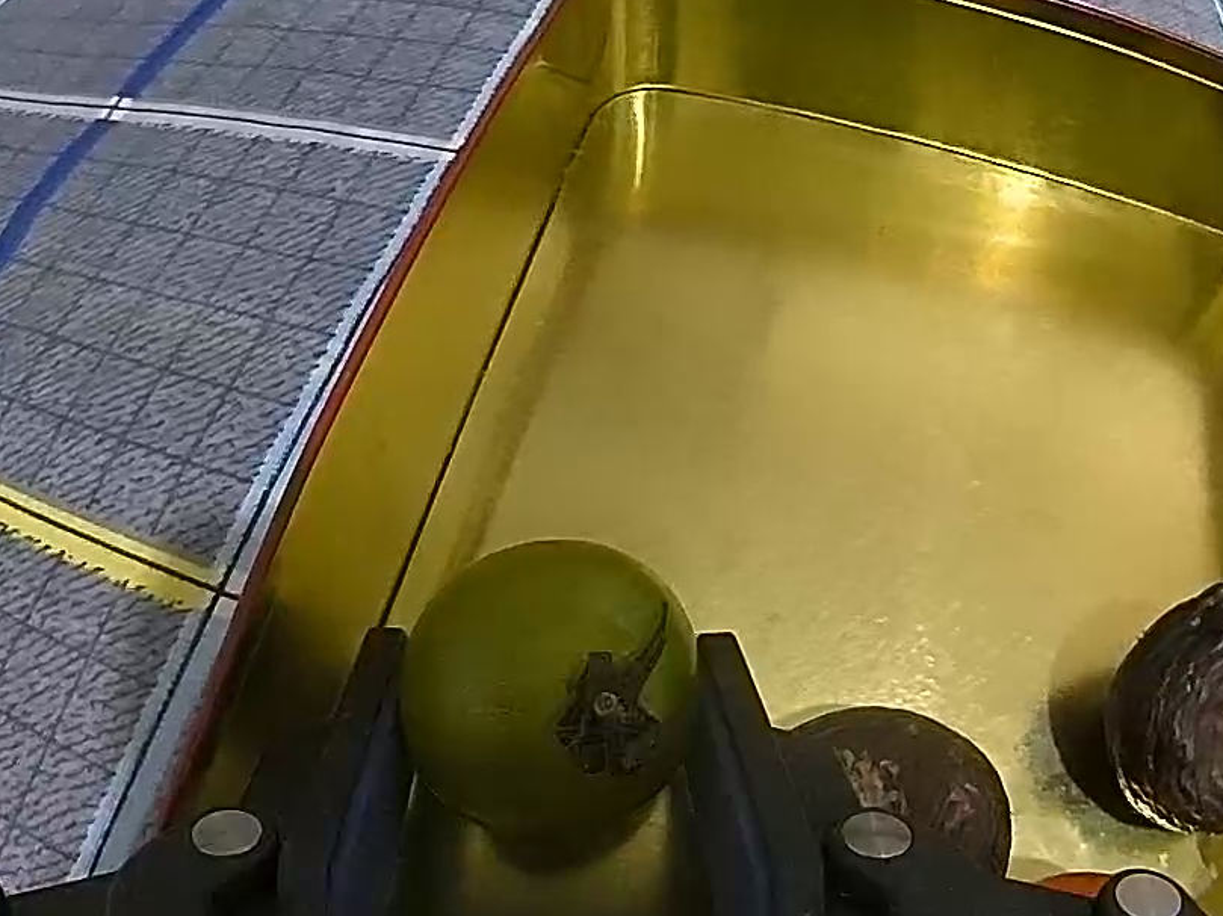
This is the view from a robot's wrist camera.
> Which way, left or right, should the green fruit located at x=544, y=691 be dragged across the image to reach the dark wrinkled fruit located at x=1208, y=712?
right
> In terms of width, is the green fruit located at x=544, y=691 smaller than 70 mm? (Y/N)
Y
